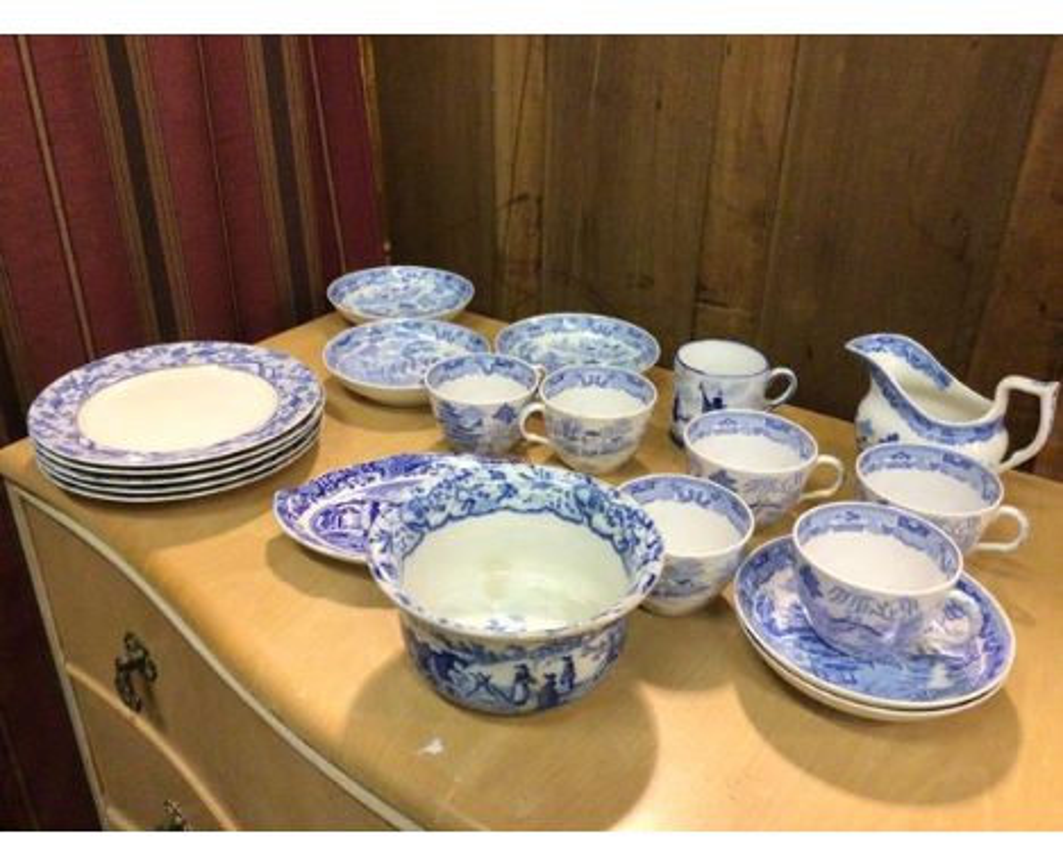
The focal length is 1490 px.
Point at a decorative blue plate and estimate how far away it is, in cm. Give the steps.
Position in the image: (162, 357)
Edge pixels: (28, 419), (319, 382)
Apparent size = √((319 − 28)² + (419 − 382)²) = 293 px
Real size ≈ 20.5 cm
Depth = focal length × real size ÷ apparent size = 1490 × 20.5 ÷ 293 = 104.2 cm
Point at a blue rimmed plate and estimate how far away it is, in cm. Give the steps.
Position in the image: (173, 405)
Edge pixels: (28, 423), (319, 387)
Apparent size = √((319 − 28)² + (423 − 387)²) = 293 px
Real size ≈ 20.5 cm
Depth = focal length × real size ÷ apparent size = 1490 × 20.5 ÷ 293 = 104.2 cm
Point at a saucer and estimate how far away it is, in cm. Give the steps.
Position in the image: (857, 673)
Edge pixels: (737, 605), (1002, 682)
Apparent size = √((1002 − 737)² + (682 − 605)²) = 276 px
Real size ≈ 15.7 cm
Depth = focal length × real size ÷ apparent size = 1490 × 15.7 ÷ 276 = 84.8 cm
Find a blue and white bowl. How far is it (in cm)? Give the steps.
Position in the image: (514, 582)
Edge pixels: (382, 589), (659, 573)
Apparent size = √((659 − 382)² + (589 − 573)²) = 277 px
Real size ≈ 16.2 cm
Depth = focal length × real size ÷ apparent size = 1490 × 16.2 ÷ 277 = 87.1 cm
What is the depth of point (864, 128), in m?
1.03
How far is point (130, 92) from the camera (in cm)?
110.5
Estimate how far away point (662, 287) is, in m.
1.19
